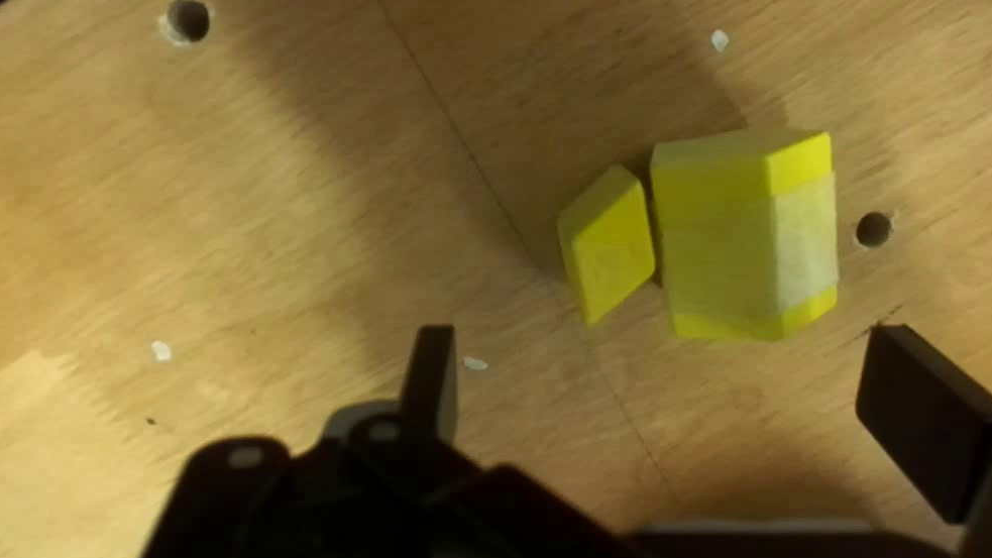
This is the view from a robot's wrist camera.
Does the thin yellow diamond-shaped block at [614, 251] measure wider than 0.01 metres across? (Y/N)
Y
what's the real distance the thin yellow diamond-shaped block at [614, 251] to the chunky faceted yellow block at [742, 236]
Report lengths in metres. Leave out the unit.
0.028
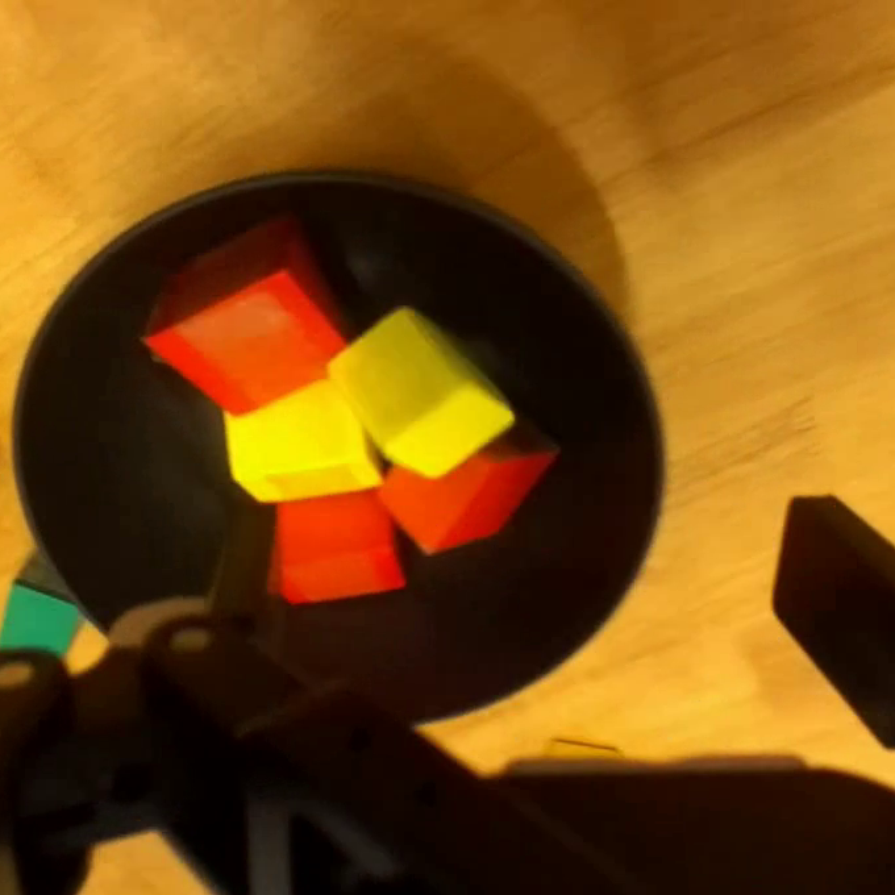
Does the paler yellow block measure wider than 0.02 metres across? (Y/N)
Y
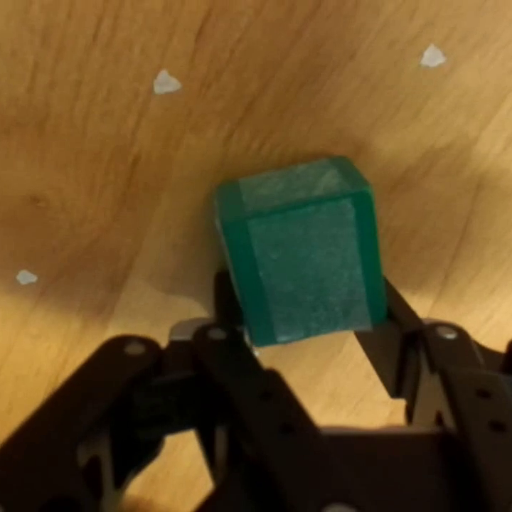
Does the green cube measure wider than 0.087 metres across? (Y/N)
N
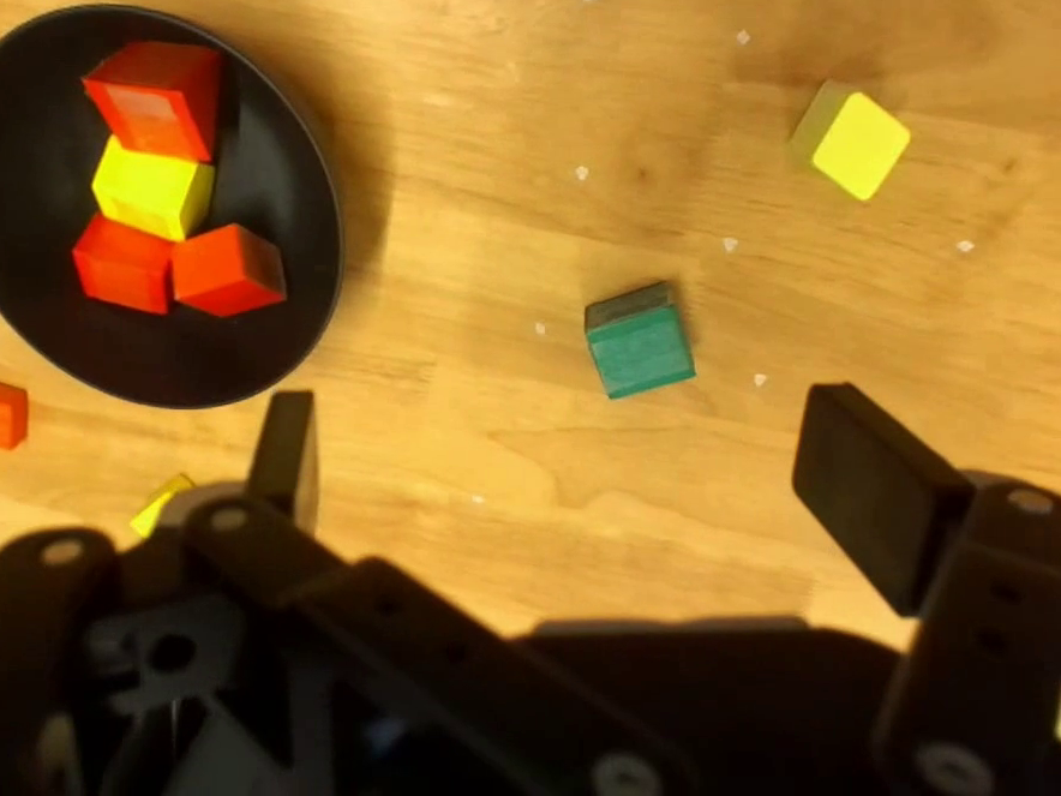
Does the yellow cube measure wider than 0.03 metres across? (Y/N)
Y
